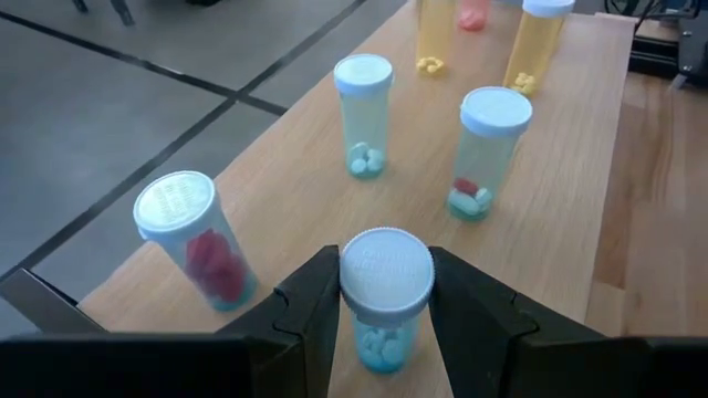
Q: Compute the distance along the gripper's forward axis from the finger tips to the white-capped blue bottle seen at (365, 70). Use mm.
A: 73 millimetres
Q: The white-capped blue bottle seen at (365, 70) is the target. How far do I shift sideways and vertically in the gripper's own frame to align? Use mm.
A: 6 millimetres to the left, 56 millimetres up
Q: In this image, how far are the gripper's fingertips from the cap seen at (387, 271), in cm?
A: 1.4 centimetres
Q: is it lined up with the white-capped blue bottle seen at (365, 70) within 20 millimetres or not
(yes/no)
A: No
